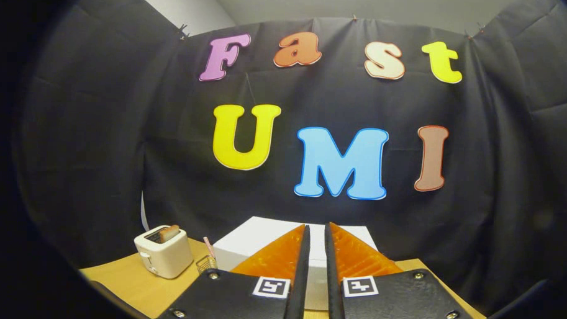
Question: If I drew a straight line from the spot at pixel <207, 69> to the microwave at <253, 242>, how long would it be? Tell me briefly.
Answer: 94.9 cm

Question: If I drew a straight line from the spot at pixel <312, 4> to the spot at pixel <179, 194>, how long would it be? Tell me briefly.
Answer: 233.5 cm

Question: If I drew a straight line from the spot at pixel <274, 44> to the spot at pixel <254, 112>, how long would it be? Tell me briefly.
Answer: 42.7 cm

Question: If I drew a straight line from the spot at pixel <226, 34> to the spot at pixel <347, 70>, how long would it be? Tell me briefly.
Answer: 76.3 cm

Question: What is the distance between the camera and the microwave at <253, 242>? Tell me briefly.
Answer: Estimated at 49.7 cm.

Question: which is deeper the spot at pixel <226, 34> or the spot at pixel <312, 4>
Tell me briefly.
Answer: The spot at pixel <312, 4> lies farther out.

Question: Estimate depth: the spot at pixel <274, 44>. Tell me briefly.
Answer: 85.7 cm, roughly.

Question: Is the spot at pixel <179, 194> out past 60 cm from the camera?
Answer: yep

